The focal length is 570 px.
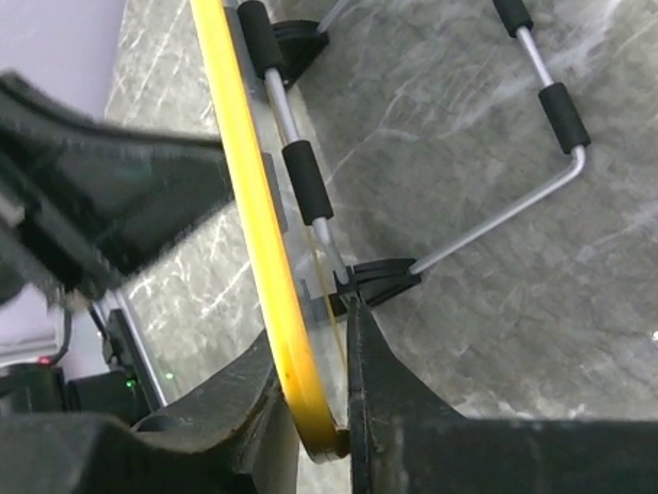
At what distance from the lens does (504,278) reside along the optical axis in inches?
9.53

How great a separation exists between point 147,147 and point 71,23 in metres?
0.44

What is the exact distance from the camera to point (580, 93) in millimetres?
210

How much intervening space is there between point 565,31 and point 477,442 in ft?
0.72

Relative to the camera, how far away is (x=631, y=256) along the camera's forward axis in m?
0.20

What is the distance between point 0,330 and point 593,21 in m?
0.85

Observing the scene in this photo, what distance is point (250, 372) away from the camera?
9.6 centimetres

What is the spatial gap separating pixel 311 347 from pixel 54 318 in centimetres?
85.7

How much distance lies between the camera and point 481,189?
9.78 inches

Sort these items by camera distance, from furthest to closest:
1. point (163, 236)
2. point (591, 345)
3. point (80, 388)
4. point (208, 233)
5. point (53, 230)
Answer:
point (80, 388), point (208, 233), point (163, 236), point (53, 230), point (591, 345)

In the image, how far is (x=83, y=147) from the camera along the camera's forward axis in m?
0.24

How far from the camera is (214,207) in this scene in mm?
256

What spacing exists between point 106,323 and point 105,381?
3.80 inches

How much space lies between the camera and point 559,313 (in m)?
0.22

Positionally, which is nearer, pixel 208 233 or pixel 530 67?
pixel 530 67

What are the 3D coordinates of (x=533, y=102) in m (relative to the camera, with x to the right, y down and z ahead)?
(0.082, -0.058, 0.226)

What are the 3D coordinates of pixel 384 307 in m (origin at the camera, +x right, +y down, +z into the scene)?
(0.029, 0.032, 0.302)

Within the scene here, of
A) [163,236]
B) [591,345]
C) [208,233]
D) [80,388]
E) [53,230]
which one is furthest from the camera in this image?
[80,388]

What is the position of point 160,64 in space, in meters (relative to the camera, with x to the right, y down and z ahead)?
(-0.151, -0.164, 0.515)

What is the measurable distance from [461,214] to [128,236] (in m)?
0.15

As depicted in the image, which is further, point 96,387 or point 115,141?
point 96,387

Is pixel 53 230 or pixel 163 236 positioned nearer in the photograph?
pixel 53 230

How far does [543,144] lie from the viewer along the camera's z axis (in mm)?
224
